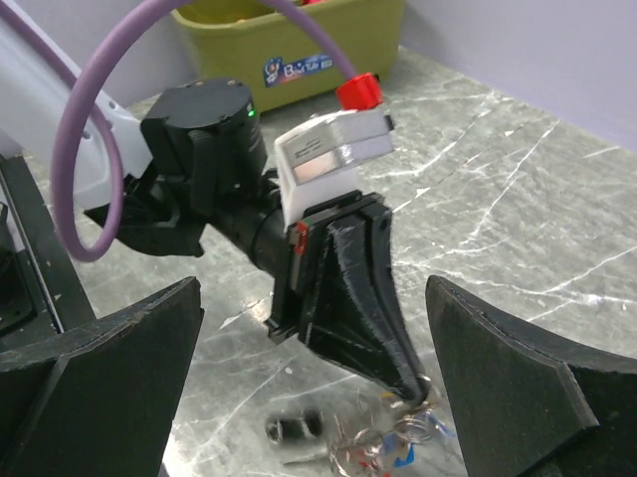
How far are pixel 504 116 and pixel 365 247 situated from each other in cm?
52.1

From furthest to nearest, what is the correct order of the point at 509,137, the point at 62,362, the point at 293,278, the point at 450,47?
the point at 450,47, the point at 509,137, the point at 293,278, the point at 62,362

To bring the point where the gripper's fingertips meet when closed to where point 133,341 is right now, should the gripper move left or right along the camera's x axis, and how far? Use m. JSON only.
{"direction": "left", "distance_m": 0.043}

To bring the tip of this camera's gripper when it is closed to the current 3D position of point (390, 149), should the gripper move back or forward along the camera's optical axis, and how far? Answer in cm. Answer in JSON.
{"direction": "forward", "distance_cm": 5.3}

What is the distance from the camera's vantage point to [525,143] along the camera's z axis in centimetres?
58.7

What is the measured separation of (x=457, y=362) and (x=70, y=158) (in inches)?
6.58

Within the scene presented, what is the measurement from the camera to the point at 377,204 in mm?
240

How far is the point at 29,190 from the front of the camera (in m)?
0.58

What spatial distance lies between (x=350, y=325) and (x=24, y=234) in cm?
51.0

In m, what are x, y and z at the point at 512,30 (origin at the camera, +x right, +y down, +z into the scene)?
(0.295, -0.328, 0.614)

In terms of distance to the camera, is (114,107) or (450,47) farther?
(450,47)

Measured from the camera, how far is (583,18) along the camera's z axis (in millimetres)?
529

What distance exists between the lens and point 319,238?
217 millimetres

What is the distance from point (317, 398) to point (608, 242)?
38.8 cm

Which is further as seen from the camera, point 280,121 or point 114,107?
point 280,121

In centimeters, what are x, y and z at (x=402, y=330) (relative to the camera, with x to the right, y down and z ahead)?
(4.7, 5.8, 24.2)

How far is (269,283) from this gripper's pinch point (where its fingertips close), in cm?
31.1

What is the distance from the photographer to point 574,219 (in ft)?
1.60

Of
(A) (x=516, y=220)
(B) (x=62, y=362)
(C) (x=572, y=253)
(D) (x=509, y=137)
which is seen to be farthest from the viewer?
(D) (x=509, y=137)

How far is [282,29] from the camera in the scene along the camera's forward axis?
0.54m

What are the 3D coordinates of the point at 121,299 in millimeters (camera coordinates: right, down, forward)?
(-235, 73, 449)

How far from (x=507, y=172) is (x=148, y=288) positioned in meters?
0.50

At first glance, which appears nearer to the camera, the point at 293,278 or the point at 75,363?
the point at 75,363

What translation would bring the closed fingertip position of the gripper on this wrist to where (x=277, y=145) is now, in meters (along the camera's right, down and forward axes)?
(-0.020, -0.065, 0.053)

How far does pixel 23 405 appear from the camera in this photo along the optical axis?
0.207 feet

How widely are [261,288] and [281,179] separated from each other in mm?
260

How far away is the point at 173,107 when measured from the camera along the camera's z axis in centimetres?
23.6
